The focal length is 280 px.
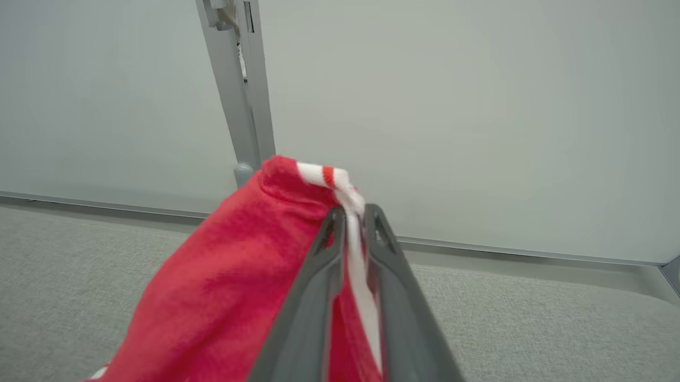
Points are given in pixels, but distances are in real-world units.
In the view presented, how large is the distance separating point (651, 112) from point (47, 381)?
0.72 meters

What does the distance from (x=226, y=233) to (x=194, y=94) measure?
389 mm

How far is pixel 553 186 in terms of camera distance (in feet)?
1.60

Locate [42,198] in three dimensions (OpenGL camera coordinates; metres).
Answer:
(-0.685, -0.016, -0.617)

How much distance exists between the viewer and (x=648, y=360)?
0.692 ft

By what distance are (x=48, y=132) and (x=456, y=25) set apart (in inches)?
28.56

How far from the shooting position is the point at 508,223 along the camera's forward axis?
1.841ft

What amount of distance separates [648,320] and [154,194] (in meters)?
0.79

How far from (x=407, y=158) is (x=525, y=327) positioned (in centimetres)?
30.2

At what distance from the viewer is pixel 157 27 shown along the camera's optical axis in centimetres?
37.0

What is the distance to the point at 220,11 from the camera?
35.0cm

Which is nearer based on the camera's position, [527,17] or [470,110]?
[527,17]

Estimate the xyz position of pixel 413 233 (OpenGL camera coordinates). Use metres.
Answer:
(0.162, -0.094, -0.606)

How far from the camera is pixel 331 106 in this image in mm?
422

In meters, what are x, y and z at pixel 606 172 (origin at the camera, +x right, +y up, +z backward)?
(0.459, 0.033, -0.457)

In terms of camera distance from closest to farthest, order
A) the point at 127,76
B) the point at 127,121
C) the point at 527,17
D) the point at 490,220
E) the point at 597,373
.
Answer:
the point at 597,373, the point at 527,17, the point at 127,76, the point at 127,121, the point at 490,220

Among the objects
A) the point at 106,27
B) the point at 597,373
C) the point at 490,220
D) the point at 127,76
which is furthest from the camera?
the point at 490,220

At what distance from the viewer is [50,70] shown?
0.42 meters

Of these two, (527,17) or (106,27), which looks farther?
(106,27)

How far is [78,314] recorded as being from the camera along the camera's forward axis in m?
0.20

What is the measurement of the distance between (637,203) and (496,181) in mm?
289

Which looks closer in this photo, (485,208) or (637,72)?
(637,72)

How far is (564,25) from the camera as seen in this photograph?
0.32 metres
